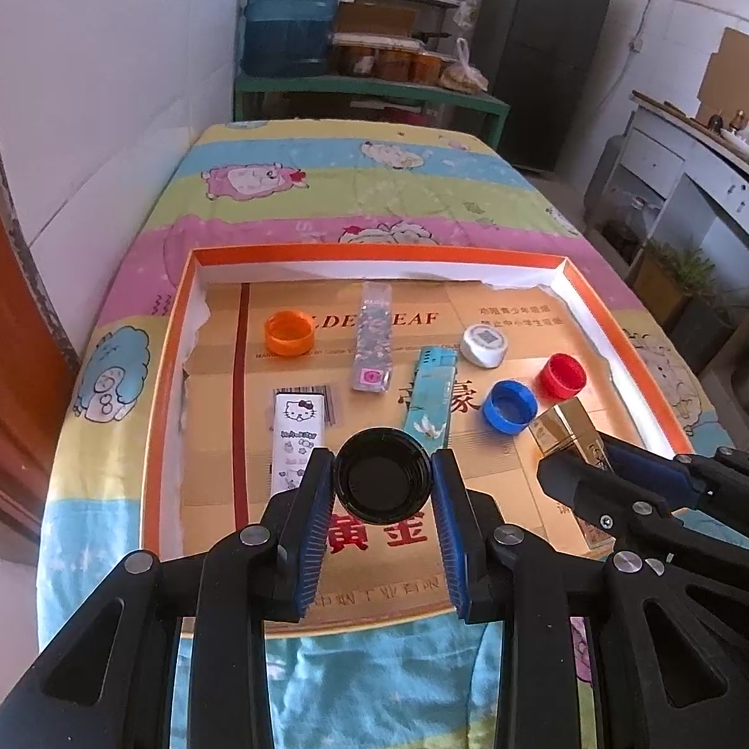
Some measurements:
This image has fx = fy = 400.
From the viewpoint of this photo, the teal lighter @ (430, 393) is 21.1 cm away.
The direct distance between the teal lighter @ (430, 393) and the white cap @ (484, 343) works out to 5.6 cm.
Looking at the red cap @ (562, 375) and the Hello Kitty lighter @ (299, 425), what sits nearer the lens is the Hello Kitty lighter.
In the comparison between the white cap @ (484, 343) and the black bottle cap @ (384, 474), the closer to the camera is the black bottle cap.
The orange cap @ (289, 334) is roughly 3.1 cm across.
Relative to the camera, the blue cap @ (509, 407) sits at a depth of 22.2 cm.
